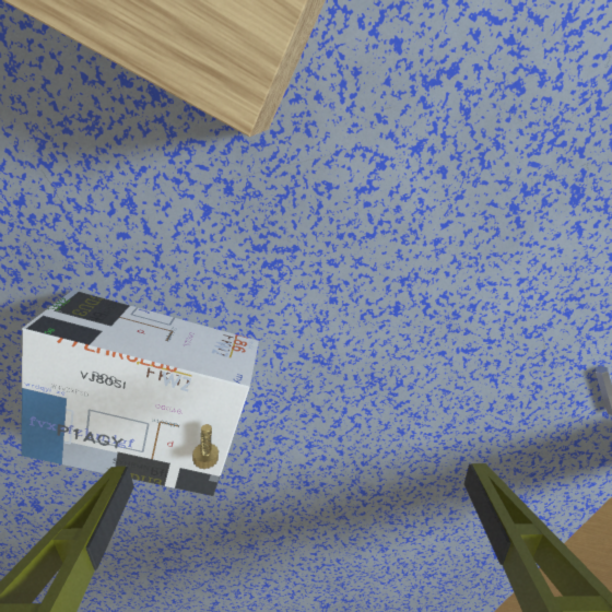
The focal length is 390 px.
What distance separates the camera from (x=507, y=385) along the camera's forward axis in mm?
268

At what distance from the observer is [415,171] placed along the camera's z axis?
205 millimetres

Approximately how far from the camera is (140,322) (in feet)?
0.740

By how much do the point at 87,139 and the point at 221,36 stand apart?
0.397 feet

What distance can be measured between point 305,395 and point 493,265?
14.7cm

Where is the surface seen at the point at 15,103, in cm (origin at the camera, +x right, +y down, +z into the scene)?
(-14.2, -10.0, 18.9)

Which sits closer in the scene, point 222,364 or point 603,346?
point 222,364

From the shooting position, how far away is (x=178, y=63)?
0.116m

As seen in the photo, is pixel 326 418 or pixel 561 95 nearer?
pixel 561 95

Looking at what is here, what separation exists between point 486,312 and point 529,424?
106 mm

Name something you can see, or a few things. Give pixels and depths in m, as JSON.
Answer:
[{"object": "bolt", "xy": [206, 450], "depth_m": 0.214}, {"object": "box", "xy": [130, 390], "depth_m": 0.207}]

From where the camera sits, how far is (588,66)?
184 mm

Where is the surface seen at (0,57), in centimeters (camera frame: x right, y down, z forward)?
(-14.3, -11.7, 18.1)

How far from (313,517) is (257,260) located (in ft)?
0.764

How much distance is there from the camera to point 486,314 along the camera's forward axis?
243 millimetres

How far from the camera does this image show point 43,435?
22.1cm

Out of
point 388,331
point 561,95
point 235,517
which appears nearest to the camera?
point 561,95

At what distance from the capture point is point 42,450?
22.6cm
